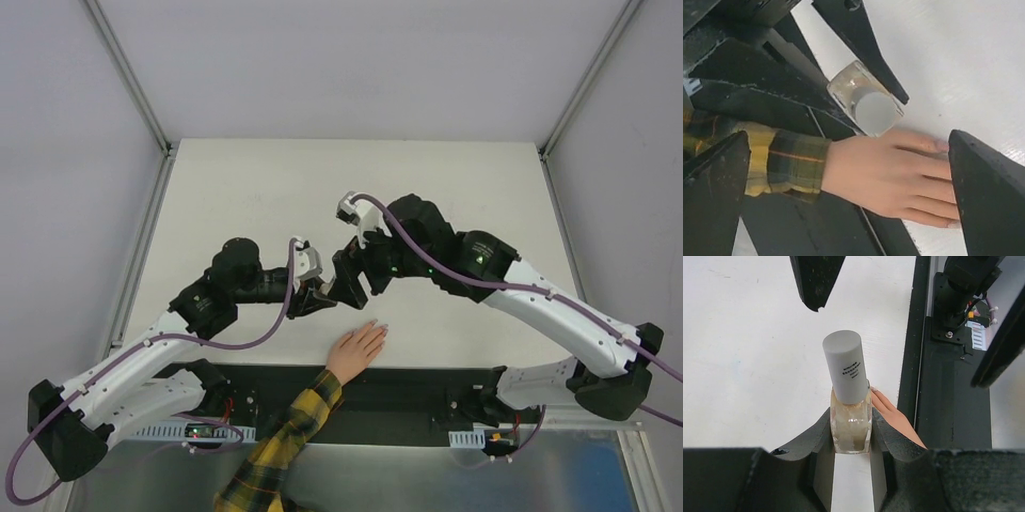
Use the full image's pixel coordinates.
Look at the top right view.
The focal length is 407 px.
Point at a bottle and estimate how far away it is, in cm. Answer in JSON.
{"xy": [867, 102], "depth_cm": 18.8}
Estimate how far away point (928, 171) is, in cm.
39.4
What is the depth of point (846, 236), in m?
0.434
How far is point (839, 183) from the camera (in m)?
0.403
